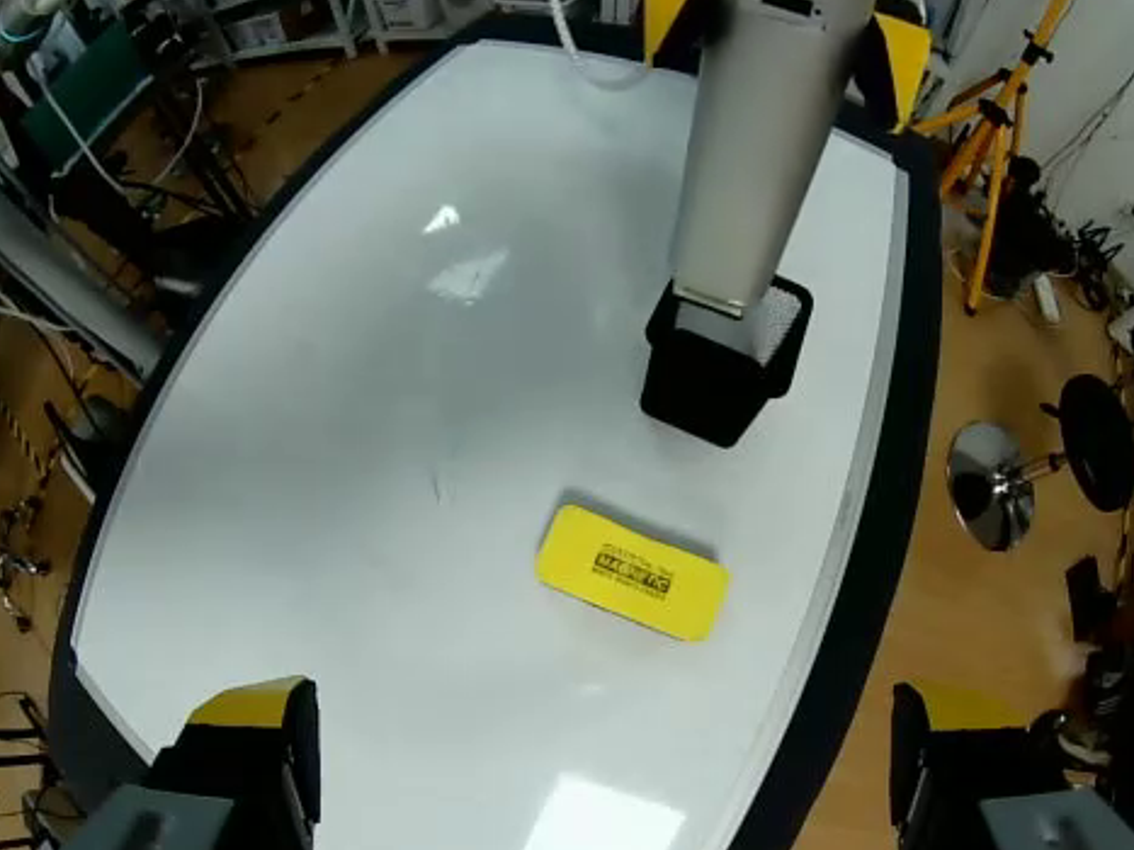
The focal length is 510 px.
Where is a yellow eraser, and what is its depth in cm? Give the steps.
Location: (666, 588)
Edges: (547, 539), (717, 609)
Size in pixels = sqrt((717 - 547)^2 + (609 - 539)^2) = 184 px
Actual size: about 10.8 cm
Distance from the camera = focal length * actual size / size in pixels = 510 * 10.8 / 184 = 29.9 cm
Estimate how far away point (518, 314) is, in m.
0.37
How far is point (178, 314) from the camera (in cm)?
95.2
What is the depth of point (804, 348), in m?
0.37
